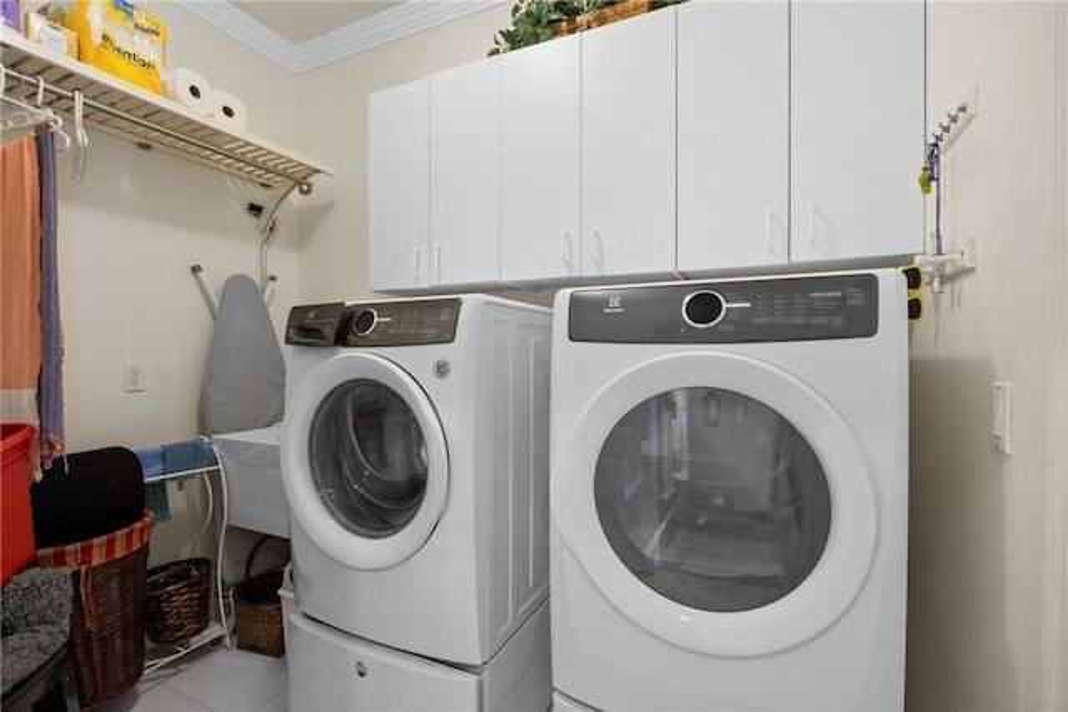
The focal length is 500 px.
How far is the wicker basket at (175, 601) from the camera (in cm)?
186.1
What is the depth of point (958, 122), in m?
1.038
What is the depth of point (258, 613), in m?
1.962
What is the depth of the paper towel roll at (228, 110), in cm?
202.0
